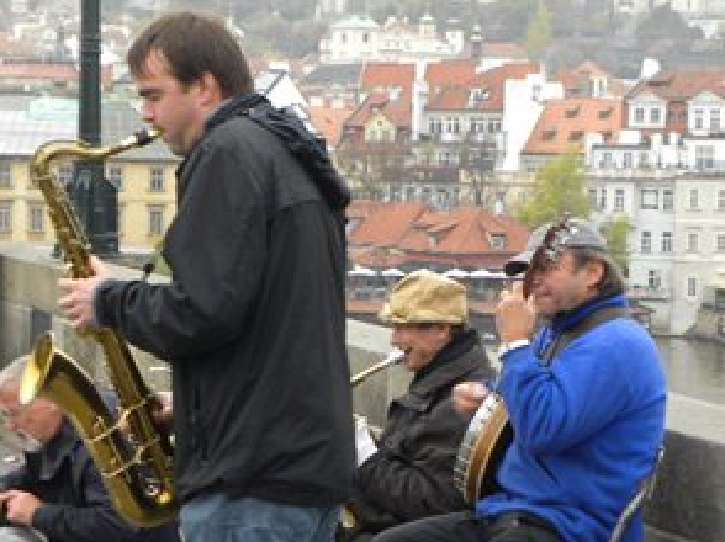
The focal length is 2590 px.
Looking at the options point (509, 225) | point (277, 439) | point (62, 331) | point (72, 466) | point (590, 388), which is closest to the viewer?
point (277, 439)

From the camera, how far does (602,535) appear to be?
17.1ft

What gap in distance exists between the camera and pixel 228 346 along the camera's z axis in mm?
4073

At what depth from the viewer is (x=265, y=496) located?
13.4ft

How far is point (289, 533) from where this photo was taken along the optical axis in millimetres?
4111

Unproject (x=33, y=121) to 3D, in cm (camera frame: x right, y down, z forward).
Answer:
(-780, -353, 6131)

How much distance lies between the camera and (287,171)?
409cm

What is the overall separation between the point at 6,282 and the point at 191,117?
843 centimetres

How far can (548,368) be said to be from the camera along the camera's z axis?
5.15 m

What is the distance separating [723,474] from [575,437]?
1.36 feet

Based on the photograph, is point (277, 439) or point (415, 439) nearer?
point (277, 439)

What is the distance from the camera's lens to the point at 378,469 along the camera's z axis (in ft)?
19.6

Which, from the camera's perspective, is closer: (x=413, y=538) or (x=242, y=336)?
(x=242, y=336)

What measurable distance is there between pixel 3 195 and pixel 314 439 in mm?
44747

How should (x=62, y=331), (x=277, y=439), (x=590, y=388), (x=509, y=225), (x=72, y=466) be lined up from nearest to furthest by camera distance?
(x=277, y=439), (x=590, y=388), (x=72, y=466), (x=62, y=331), (x=509, y=225)

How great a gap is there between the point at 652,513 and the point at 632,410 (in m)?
0.57

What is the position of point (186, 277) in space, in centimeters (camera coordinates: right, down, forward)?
(-27, 1, 402)

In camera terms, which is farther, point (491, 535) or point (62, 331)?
point (62, 331)

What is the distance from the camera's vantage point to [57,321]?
461 inches

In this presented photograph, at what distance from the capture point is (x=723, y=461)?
5.36 meters

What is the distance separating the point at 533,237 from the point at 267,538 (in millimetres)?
1440

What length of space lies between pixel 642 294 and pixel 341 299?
64.4 meters

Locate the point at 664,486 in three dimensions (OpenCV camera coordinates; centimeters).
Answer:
(66, 47, 562)
